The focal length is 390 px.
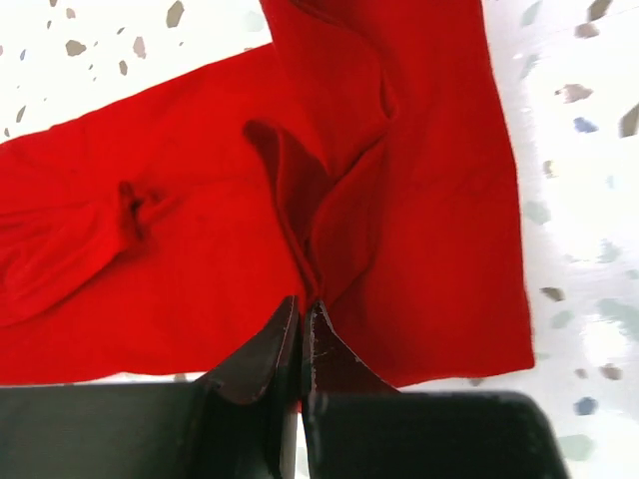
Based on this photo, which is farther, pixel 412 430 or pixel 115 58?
pixel 115 58

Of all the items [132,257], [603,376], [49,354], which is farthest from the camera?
[49,354]

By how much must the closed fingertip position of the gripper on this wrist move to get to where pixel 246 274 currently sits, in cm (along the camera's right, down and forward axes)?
(-4.2, -0.4, 9.8)

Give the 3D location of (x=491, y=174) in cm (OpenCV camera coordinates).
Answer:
(8.5, -3.5, 19.9)

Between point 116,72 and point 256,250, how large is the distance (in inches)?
7.72

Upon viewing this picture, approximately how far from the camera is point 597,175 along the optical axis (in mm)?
193

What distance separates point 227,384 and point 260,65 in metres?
0.237

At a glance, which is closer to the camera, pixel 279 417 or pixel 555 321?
pixel 279 417

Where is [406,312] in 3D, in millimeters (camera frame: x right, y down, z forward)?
(43, 37, 205)

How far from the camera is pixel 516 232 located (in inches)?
7.72

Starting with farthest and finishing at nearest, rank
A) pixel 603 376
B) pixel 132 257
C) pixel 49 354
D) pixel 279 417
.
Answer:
pixel 49 354 > pixel 132 257 > pixel 603 376 > pixel 279 417

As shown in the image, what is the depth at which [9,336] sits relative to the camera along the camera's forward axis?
30.9cm

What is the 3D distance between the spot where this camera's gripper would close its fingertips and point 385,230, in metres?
0.080

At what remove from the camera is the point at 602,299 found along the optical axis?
0.189 metres

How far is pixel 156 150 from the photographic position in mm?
280

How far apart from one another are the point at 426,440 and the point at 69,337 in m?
0.335

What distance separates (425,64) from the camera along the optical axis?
8.03 inches

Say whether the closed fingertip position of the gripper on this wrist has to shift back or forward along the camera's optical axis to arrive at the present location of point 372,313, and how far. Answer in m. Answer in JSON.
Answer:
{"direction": "forward", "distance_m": 0.062}

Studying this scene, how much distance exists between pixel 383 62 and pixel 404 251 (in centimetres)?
10.2

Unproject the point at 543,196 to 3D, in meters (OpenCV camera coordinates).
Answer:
(0.113, -0.024, 0.200)

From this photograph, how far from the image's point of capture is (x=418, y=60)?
0.205m

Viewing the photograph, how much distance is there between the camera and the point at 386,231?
0.210 meters

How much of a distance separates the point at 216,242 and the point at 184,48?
15.0cm

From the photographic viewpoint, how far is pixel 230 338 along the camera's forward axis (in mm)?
245

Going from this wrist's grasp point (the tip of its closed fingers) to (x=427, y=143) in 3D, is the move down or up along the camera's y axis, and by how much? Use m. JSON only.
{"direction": "up", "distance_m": 0.077}

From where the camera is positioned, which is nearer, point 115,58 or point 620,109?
point 620,109

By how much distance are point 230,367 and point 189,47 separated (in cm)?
27.4
